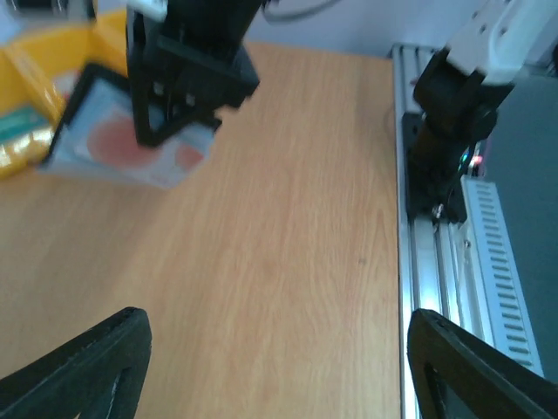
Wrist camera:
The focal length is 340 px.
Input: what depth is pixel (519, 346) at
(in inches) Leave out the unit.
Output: 12.9
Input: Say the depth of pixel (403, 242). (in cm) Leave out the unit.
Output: 39.7
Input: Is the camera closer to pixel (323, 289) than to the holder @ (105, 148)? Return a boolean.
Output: False
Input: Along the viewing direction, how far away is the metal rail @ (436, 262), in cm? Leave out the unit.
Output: 38.4
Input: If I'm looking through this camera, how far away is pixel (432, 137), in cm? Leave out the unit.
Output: 41.2
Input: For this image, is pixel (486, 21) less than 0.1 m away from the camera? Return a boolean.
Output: False
